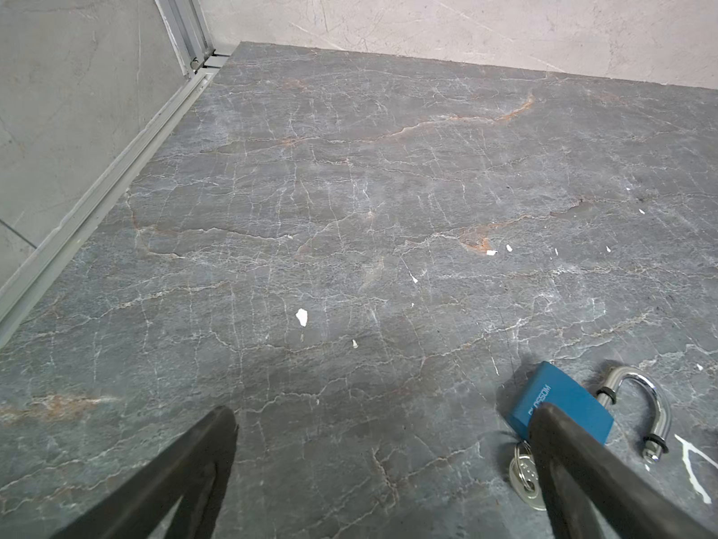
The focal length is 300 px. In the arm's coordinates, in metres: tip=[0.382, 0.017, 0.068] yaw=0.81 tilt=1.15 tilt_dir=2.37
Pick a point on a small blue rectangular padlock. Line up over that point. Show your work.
Small blue rectangular padlock: pixel (553, 388)
Spot straight below the gripper: (375, 458)
Gap right in the image ≈ 0.084 m
Gap up in the image ≈ 0.025 m
Image right, in the arm's axes = (cos(yaw), sin(yaw)) = (cos(0.81), sin(0.81)) = (0.689, 0.724)
Image up, in the arm's axes = (-sin(yaw), cos(yaw)) = (-0.724, 0.689)
Move = gap right · image right + gap up · image up = 0.084 · (0.689, 0.724) + 0.025 · (-0.724, 0.689) = (0.040, 0.078) m
Goal = tip + move = (0.382, 0.017) + (0.040, 0.078) = (0.422, 0.095) m
Length of the move = √(0.040² + 0.078²) = 0.088 m
Lined up before the move (within 0.02 m)? 0.088 ≥ 0.02, so no
